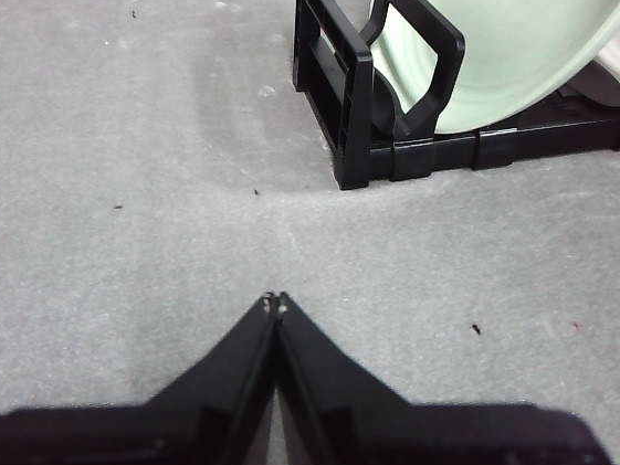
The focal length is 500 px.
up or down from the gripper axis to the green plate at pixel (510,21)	up
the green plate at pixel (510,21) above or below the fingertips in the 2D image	above
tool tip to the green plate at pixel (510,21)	23.0 cm
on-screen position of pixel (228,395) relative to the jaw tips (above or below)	below
